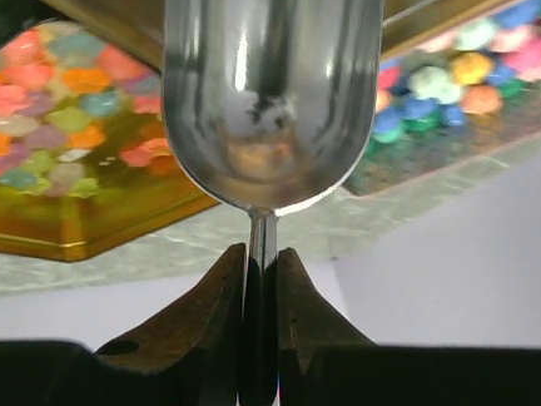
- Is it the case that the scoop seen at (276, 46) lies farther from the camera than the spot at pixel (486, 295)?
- No.
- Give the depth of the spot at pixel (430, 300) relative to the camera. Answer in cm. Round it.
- 69 cm.
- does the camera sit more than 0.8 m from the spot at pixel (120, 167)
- No.
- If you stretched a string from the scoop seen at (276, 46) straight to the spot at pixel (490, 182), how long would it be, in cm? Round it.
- 55 cm.
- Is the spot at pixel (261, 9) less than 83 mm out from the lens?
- No.
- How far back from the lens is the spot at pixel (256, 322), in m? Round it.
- 0.11 m.
